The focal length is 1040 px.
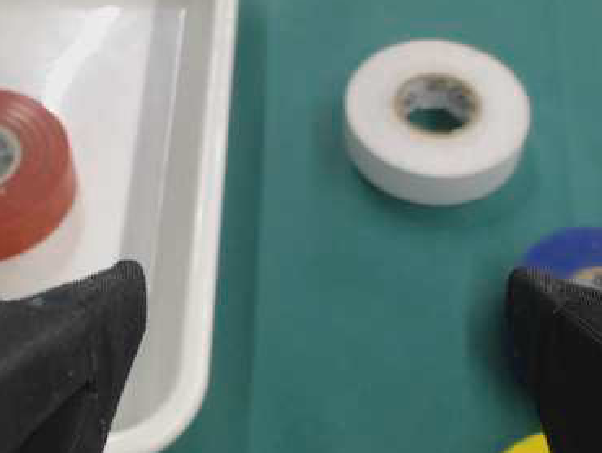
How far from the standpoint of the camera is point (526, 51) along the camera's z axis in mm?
471

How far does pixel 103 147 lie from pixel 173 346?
0.114 metres

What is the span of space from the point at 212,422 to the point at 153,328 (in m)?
0.042

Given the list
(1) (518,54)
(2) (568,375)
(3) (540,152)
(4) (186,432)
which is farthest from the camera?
(1) (518,54)

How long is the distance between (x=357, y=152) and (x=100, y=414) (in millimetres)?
286

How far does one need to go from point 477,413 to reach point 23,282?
0.174 meters

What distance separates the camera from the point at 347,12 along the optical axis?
482 mm

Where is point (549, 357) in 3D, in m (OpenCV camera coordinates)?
(0.035, 0.018, 0.145)

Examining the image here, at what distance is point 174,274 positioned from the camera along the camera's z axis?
375 millimetres

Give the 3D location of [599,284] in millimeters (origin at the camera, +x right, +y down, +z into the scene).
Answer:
(110, 21, 381)

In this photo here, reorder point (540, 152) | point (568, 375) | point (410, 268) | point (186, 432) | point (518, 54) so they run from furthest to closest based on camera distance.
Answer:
point (518, 54), point (540, 152), point (410, 268), point (186, 432), point (568, 375)

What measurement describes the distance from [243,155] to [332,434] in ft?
0.424

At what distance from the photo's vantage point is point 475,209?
416 mm

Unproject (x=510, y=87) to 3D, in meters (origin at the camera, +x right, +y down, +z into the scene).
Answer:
(0.087, -0.058, 0.430)

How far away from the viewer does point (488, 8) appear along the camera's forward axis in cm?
48.7

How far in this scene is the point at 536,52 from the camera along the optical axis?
470 mm

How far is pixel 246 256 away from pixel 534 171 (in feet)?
0.414

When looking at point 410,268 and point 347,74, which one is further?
point 347,74

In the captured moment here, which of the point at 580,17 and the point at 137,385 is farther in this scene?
the point at 580,17

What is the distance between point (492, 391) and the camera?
0.367m

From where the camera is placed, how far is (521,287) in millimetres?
156

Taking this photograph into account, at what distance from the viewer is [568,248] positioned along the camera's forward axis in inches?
15.10

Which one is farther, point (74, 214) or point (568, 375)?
point (74, 214)
